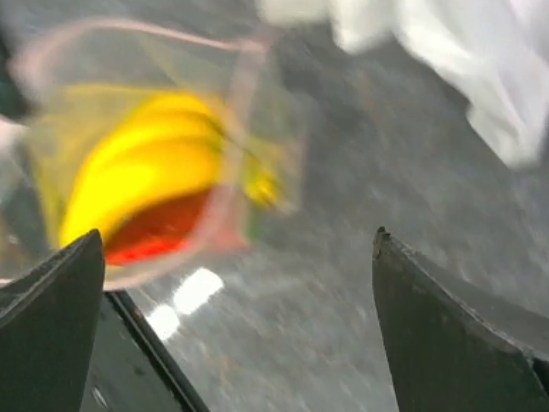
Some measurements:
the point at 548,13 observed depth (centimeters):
46
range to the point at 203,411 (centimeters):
52
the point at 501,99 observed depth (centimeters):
45
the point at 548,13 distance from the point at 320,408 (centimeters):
39
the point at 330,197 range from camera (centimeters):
51
